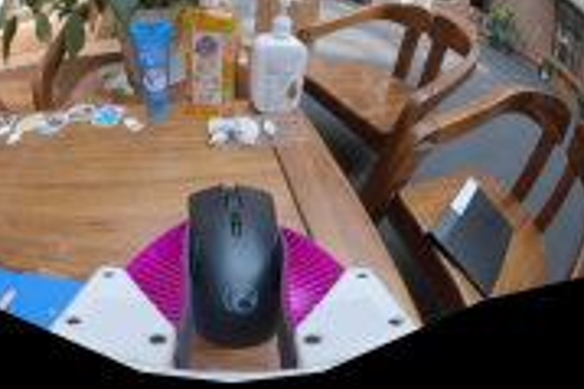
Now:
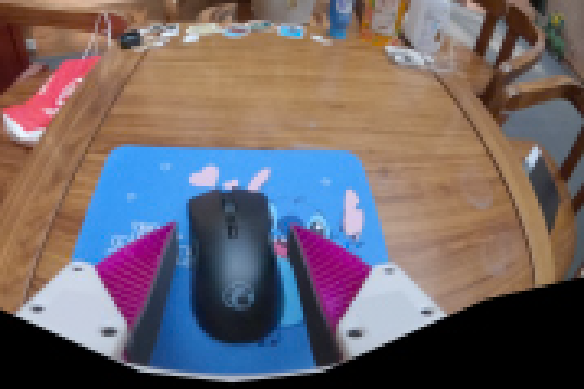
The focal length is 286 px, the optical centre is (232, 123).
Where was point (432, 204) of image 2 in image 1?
hidden
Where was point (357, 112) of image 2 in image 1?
[119, 230]
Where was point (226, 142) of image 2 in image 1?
out of view
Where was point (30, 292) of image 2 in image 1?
out of view
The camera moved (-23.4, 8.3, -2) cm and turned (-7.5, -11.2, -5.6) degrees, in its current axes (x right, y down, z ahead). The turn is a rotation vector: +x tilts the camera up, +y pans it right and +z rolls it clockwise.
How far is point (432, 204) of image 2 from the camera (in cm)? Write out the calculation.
Same point in image 1: hidden, so can't triangulate
Depth ≈ 22.6 cm
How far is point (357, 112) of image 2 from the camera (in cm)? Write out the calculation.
Same point in image 1: (119, 230)
Lens distortion: too large to triangulate
Depth ≈ 33.7 cm
